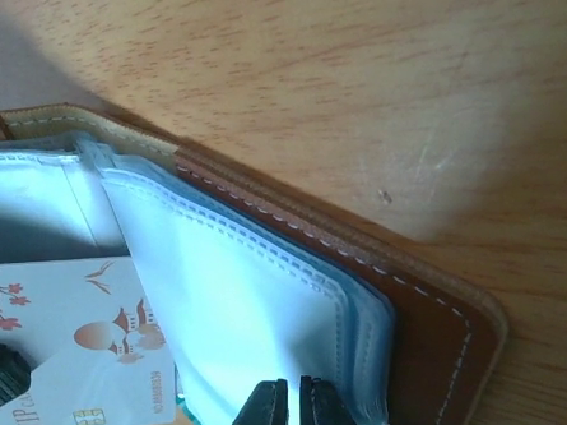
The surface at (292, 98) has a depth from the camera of 0.06 metres.
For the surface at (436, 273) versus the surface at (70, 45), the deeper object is the surface at (70, 45).
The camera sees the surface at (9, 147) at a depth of 0.10 metres.
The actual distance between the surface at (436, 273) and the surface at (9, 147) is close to 0.08 metres.
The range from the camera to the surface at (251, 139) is 0.07 metres.
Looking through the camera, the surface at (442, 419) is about 0.08 metres away.
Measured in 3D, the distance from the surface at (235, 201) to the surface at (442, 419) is 0.05 metres.
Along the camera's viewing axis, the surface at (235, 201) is 0.08 metres out.
